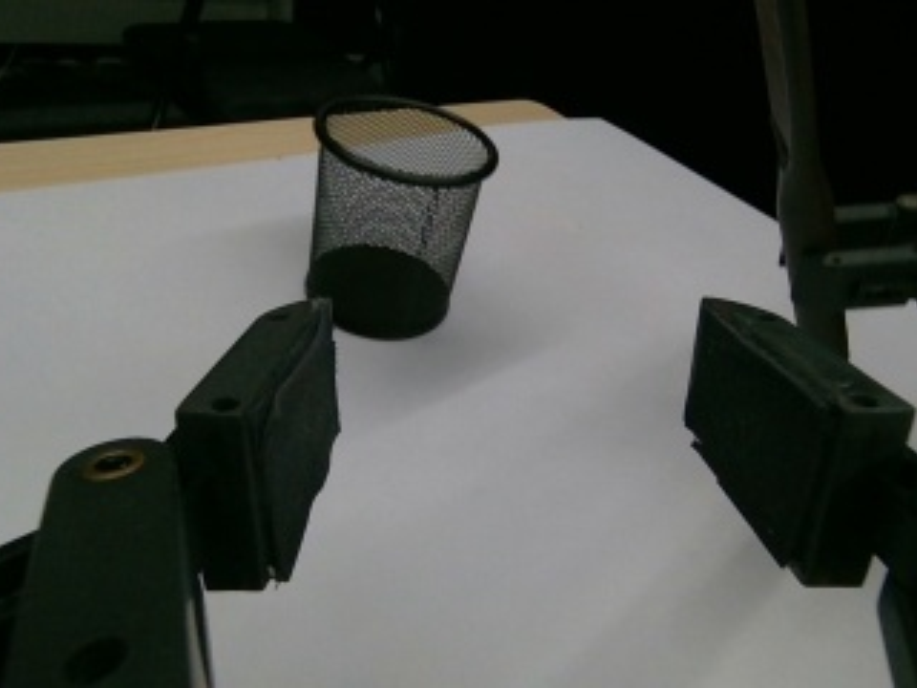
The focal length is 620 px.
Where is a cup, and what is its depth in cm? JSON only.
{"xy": [402, 213], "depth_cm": 28.8}
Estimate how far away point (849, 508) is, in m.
0.074
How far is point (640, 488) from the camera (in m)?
0.302
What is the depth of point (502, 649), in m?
0.228
